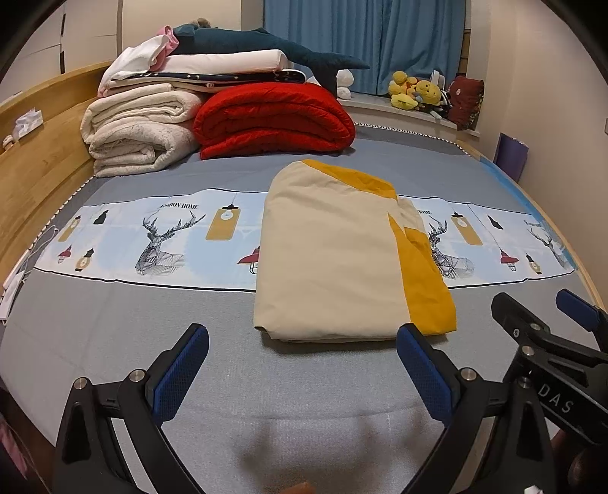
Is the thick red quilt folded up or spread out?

Folded up

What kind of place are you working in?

You are in a bedroom, facing a bed.

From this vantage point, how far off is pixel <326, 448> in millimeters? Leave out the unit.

210

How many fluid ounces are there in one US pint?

16 fluid ounces

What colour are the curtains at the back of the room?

Blue

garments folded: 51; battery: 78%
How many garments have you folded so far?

51 garments

